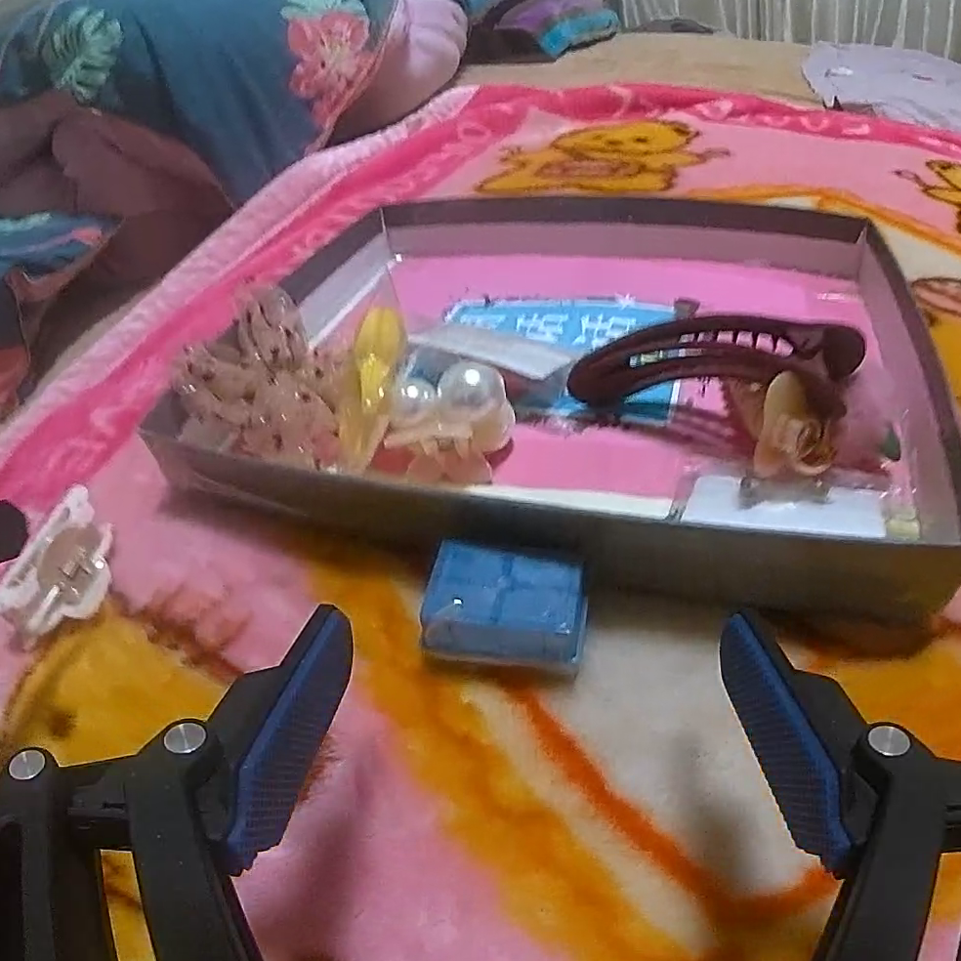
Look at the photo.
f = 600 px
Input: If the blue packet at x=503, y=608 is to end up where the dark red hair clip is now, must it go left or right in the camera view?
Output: right
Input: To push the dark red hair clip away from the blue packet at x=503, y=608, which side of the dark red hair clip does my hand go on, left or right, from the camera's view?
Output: left
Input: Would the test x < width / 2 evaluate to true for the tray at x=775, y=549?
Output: no
